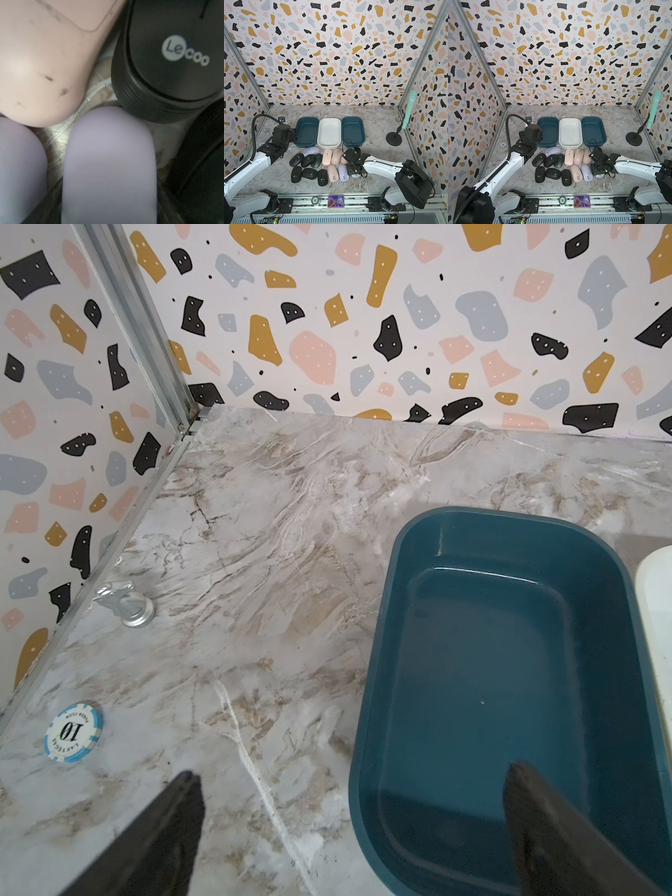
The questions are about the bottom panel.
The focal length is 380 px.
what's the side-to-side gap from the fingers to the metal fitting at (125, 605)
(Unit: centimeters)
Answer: left 19 cm
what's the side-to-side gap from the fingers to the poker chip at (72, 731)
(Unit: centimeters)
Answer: left 21 cm
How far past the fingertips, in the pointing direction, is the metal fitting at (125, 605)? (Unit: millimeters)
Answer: 212 mm
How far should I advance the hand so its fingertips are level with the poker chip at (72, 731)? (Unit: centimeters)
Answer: 14 cm
